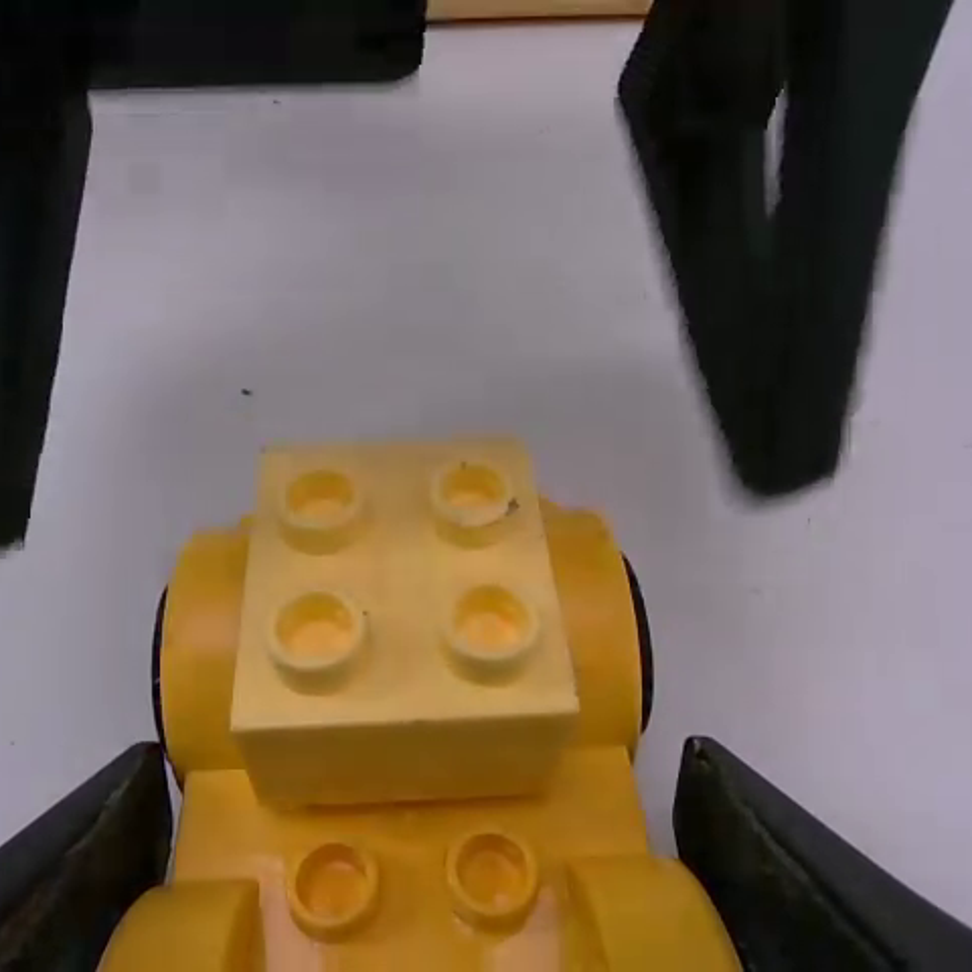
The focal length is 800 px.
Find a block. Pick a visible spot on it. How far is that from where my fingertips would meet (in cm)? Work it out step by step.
Where the fingertips would meet: at (427, 786), depth ≈ 9.5 cm
Block: at (403, 667), depth ≈ 7.5 cm
Forward = object depth − fingertip depth = 7.5 − 9.5 = -2.0 cm
Right of the fingertips ≈ -0.2 cm
Down from the fingertips ≈ -1.9 cm
Distance = √(forward² + right² + down²) = √((-2.0)² + (-0.2)² + (-1.9)²) = 2.8 cm
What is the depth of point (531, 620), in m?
0.07
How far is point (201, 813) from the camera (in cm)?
8.7
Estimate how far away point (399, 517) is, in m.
0.09
